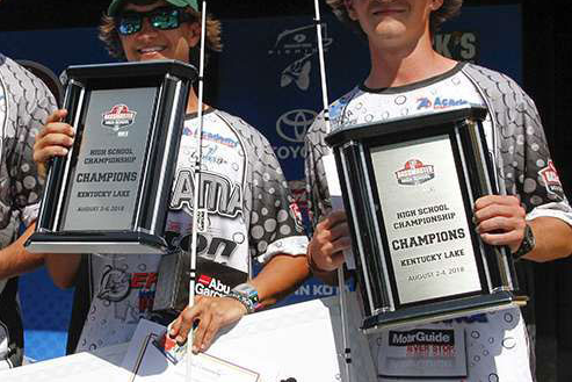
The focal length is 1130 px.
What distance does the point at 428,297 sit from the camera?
2382mm

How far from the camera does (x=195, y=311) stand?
8.22 ft

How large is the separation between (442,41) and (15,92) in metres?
2.18

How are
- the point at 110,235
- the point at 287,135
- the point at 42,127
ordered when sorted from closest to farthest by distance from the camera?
the point at 110,235
the point at 42,127
the point at 287,135

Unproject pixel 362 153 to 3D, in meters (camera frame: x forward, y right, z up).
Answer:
(2.43, 0.16, 0.08)

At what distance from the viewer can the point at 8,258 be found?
8.89 feet

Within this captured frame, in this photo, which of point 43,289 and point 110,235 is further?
point 43,289

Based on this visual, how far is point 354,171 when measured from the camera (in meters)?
2.43

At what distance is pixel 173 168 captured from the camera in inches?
97.3

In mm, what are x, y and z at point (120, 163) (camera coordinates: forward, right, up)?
(2494, -370, 63)

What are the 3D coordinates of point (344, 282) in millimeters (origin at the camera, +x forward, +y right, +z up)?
(2626, 134, -213)

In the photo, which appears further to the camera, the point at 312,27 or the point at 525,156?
the point at 312,27

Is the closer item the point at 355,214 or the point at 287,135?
the point at 355,214

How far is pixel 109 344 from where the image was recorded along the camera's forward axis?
8.91 feet

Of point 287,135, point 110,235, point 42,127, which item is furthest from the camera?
point 287,135

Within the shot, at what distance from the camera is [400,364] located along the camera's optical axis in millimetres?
2626

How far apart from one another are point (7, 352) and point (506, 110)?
139 centimetres

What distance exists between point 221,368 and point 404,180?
1.95 feet

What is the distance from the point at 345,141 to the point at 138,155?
455 mm

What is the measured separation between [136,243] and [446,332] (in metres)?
0.75

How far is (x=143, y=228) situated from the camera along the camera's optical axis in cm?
239

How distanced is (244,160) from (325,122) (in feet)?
0.72

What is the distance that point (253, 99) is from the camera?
475 cm
